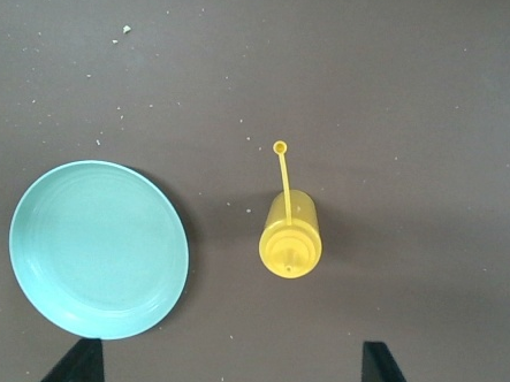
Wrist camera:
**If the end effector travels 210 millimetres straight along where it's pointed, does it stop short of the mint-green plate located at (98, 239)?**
Yes

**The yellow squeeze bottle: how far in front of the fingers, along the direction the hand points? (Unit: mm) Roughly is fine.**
168

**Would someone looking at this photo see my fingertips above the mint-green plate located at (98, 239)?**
No

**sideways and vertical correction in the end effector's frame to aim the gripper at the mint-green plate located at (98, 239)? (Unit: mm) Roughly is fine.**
left by 173 and down by 34

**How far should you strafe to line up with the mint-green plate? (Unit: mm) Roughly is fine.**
left by 173

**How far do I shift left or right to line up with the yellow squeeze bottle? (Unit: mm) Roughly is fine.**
right by 30

